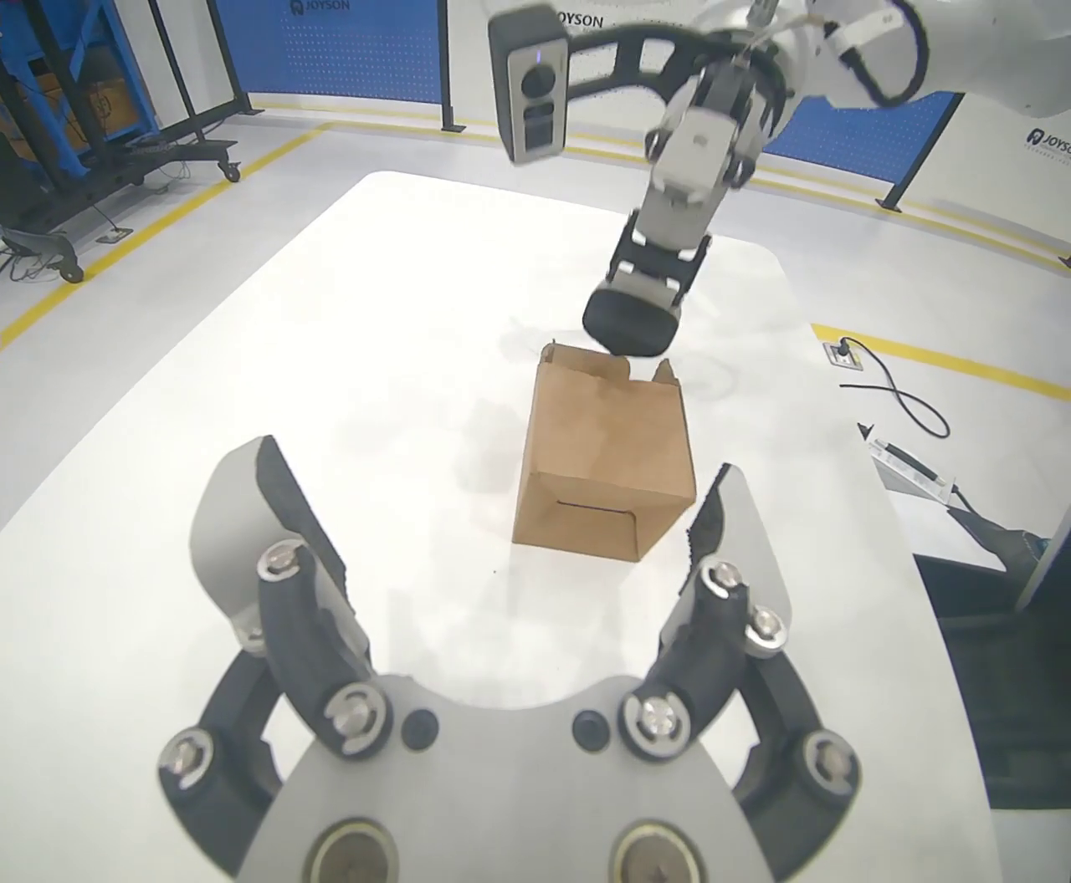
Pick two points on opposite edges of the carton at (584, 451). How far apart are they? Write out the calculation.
Actual span ≈ 8.4 cm
Opposite edges: (525, 442), (693, 468)
Span in pixels = √((693 - 525)² + (468 - 442)²) = 170 px
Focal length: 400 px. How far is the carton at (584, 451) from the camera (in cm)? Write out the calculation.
Distance = focal length × actual span / span in pixels = 400 × 8.4 / 170 = 19.8 cm
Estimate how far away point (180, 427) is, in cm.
27.4
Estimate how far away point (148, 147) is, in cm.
178.2
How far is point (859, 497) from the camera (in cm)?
30.0
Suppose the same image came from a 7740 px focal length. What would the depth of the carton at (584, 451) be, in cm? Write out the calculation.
Distance = focal length × actual span / span in pixels = 7740 × 8.4 / 170 = 382.4 cm
